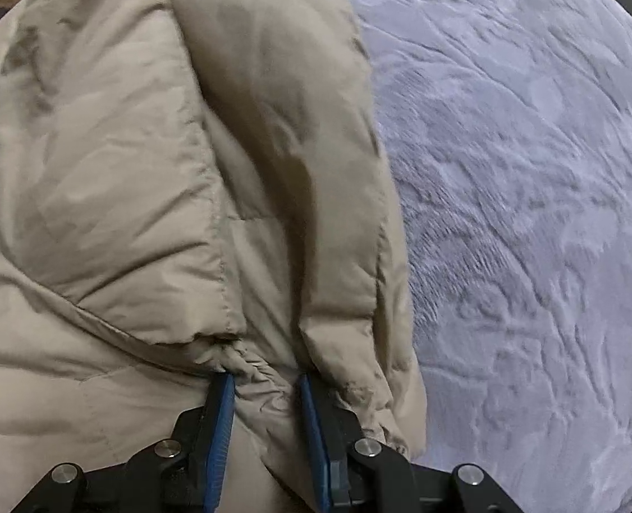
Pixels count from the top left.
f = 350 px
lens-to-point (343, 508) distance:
5.9 cm
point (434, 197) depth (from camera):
14.5 cm
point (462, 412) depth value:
13.4 cm
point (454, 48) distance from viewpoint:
14.3 cm
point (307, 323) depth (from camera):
9.7 cm
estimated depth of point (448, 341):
14.1 cm
